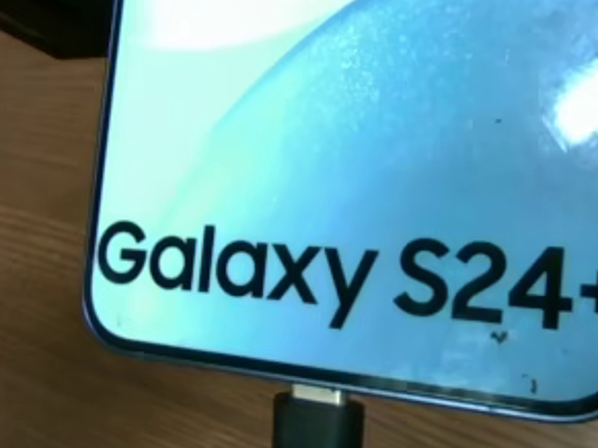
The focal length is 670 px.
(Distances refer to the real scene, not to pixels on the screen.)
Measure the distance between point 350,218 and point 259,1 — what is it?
1.19 inches

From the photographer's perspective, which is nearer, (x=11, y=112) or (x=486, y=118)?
(x=486, y=118)

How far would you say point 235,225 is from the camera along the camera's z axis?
8.2cm

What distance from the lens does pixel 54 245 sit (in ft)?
1.40

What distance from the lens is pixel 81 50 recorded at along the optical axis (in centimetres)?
15.4

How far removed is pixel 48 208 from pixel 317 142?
40.2 centimetres

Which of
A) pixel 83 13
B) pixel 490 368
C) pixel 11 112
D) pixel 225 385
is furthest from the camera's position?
pixel 11 112

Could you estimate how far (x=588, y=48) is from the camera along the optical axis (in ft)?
0.23

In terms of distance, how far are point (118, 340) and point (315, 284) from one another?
0.03m

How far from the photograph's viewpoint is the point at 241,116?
0.08 meters

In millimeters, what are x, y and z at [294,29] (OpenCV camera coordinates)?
(0, -23, 83)

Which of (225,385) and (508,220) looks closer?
(508,220)

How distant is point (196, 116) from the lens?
8.7 centimetres

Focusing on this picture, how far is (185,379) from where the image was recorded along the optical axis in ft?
1.14

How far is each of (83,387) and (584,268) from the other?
0.34 m

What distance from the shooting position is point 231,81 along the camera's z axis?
85 mm

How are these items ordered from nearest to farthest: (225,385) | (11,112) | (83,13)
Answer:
1. (83,13)
2. (225,385)
3. (11,112)

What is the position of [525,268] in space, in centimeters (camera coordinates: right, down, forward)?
(2.4, 0.5, 7.0)

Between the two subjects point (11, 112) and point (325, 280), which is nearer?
point (325, 280)

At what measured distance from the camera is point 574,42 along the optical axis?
71mm

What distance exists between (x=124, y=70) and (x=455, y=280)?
5.2 centimetres

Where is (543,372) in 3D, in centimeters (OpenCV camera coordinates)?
(2.6, 1.6, 6.8)
